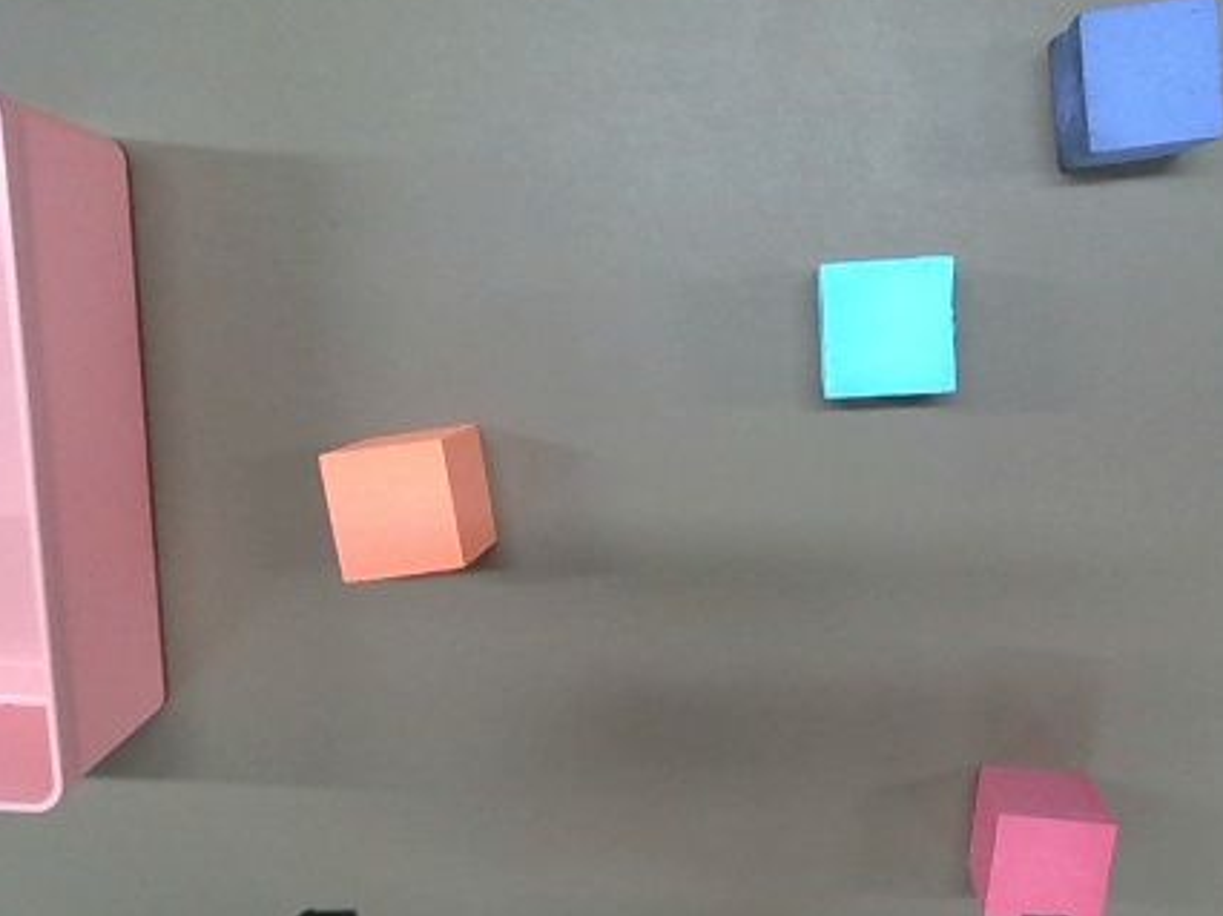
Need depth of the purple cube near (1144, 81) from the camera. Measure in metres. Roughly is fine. 0.47 metres
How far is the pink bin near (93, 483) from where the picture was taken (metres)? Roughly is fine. 0.52 metres
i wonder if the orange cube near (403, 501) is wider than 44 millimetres yep
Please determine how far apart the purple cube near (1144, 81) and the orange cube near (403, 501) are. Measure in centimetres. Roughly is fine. 38 centimetres
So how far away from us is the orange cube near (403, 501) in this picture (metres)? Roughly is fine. 0.52 metres
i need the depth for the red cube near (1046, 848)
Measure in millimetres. 541 millimetres
